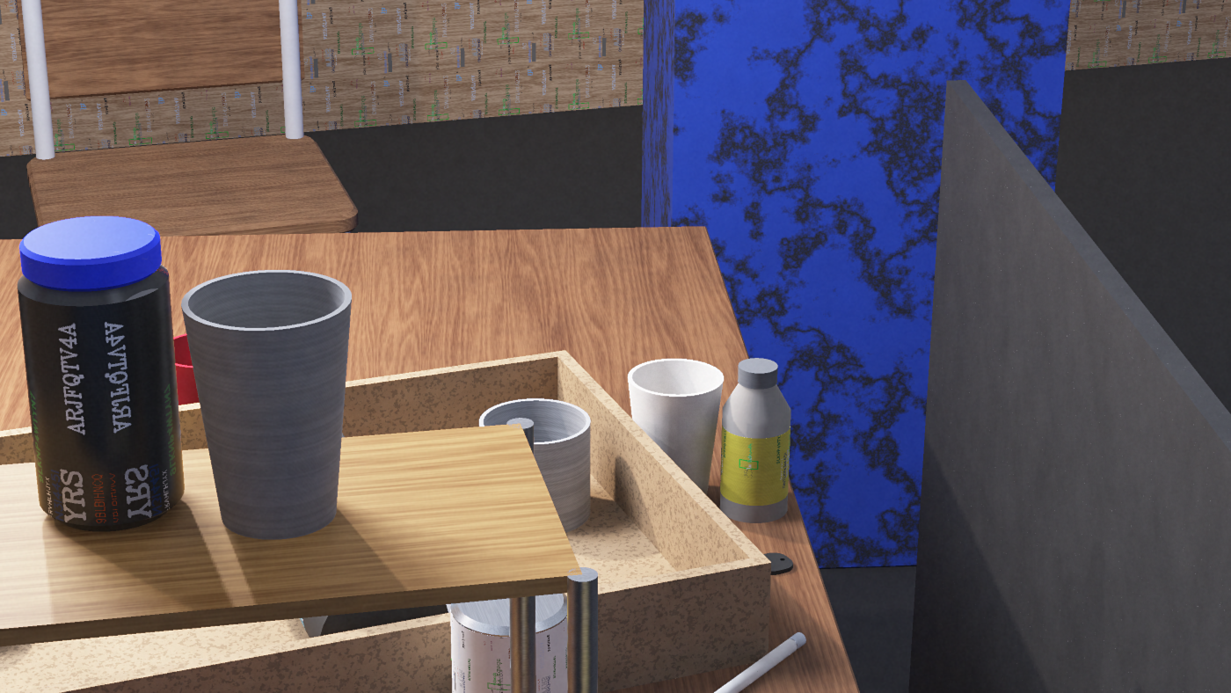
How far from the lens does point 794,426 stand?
311.5 cm

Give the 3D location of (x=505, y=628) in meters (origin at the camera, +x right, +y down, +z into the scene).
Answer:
(-0.067, 0.170, 1.372)

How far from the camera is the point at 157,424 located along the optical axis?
3.354ft

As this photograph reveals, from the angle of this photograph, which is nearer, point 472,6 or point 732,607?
point 732,607

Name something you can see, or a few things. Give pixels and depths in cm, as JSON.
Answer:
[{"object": "bottle", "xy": [755, 446], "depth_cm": 172.1}, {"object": "cup", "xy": [272, 395], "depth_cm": 99.1}]

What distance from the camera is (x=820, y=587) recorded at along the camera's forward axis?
1.650 m

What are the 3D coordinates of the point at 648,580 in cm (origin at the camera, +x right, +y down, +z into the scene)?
(2.2, 15.5, 150.1)

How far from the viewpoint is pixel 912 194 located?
3.000 metres

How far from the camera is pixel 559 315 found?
214.7 centimetres

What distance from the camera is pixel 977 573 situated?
2.267 metres

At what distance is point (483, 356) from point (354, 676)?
2.124ft

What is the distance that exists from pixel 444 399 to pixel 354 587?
2.792 feet

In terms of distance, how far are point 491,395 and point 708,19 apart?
115.8 centimetres

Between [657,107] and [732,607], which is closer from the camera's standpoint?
[732,607]

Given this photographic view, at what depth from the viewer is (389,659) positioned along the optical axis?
1443mm

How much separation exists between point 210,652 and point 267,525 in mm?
560

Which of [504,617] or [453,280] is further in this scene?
[453,280]

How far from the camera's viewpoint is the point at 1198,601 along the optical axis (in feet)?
5.207
